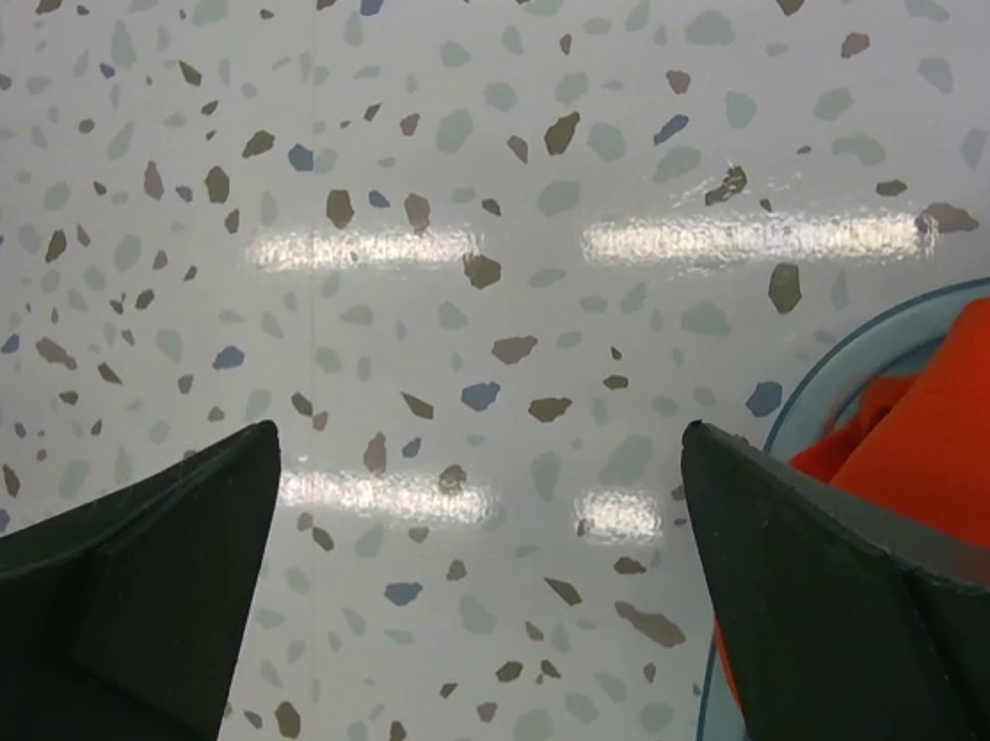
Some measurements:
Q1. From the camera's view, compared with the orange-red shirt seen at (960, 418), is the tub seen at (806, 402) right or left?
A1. left

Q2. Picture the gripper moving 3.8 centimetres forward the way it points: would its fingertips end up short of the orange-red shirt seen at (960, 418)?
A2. no

